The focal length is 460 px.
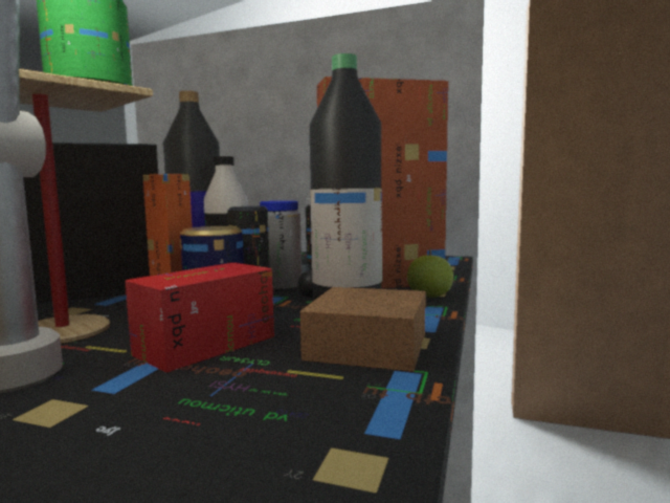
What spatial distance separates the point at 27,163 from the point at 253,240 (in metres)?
0.27

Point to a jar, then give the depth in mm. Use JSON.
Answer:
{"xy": [284, 243], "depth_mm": 694}

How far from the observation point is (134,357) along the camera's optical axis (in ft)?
1.42

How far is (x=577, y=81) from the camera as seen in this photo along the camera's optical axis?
162.7cm

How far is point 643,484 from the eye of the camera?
1.44 metres

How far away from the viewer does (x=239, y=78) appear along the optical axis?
1237 millimetres

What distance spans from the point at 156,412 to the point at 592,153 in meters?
1.73

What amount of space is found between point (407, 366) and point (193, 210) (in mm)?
453

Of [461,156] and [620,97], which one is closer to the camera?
[461,156]

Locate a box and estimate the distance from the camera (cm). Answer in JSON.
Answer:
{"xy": [198, 313], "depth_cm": 41.6}

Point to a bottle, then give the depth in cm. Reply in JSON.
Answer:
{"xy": [345, 184], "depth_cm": 52.9}

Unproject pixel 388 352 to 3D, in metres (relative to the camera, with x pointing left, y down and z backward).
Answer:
(-0.046, 0.087, -0.398)

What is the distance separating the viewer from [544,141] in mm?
1683

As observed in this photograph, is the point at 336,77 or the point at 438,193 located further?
the point at 438,193

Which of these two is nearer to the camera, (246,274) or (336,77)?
(246,274)

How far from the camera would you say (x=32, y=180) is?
0.59 meters

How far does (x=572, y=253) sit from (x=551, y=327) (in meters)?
0.29

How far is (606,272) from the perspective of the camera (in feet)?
5.51

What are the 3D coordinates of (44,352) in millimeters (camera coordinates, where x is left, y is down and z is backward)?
(242, 84, -377)

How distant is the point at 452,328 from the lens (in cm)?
51.5
